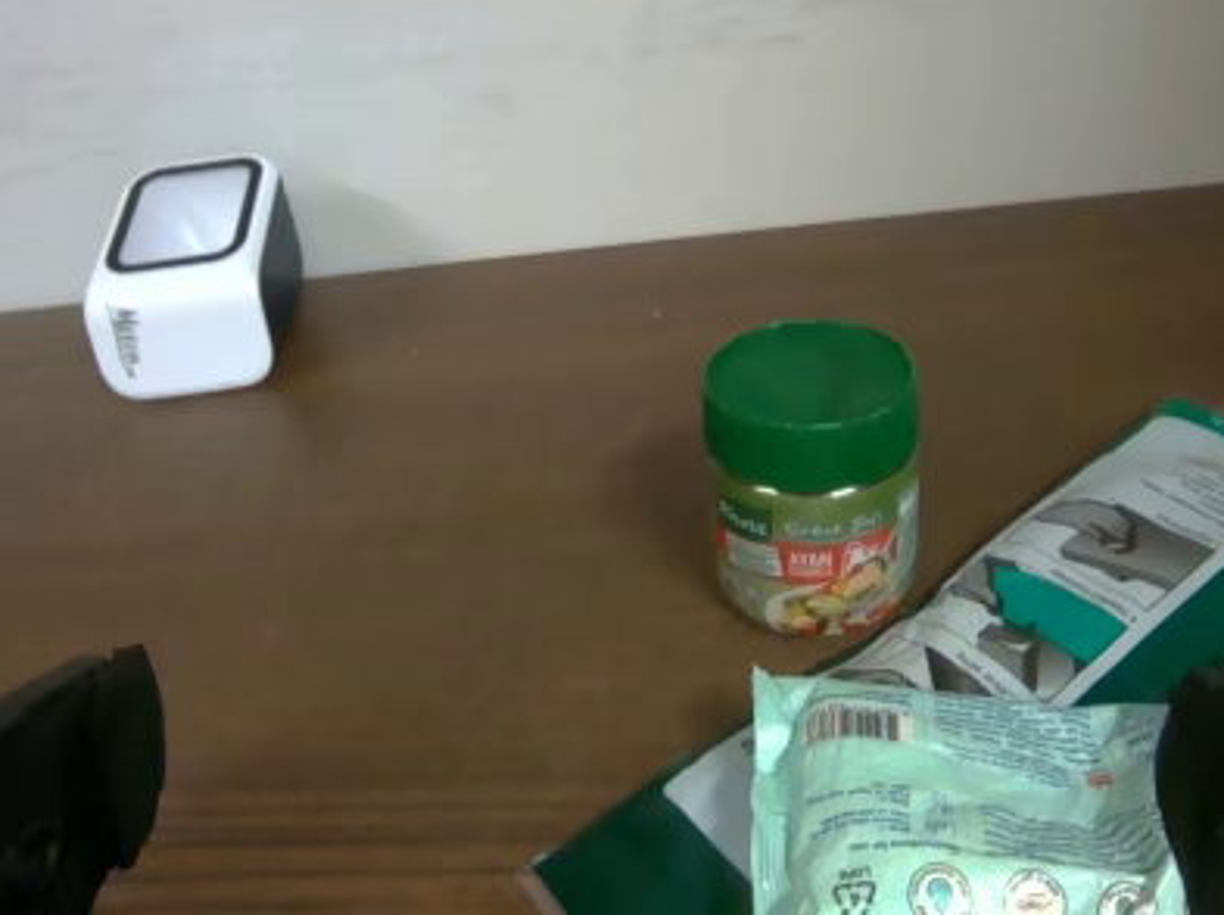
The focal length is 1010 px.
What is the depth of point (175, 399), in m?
0.521
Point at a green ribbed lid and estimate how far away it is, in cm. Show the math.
Position in the image: (811, 384)
Edges: (705, 407), (917, 407)
Size in the image = 917 - 705 = 212 px
True size: about 6.1 cm
Distance = focal length * true size / size in the image = 1010 * 6.1 / 212 = 29.1 cm
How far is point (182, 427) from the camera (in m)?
0.494
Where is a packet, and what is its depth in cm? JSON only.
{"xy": [948, 804], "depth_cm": 22.4}
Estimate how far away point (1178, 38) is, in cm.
56.0
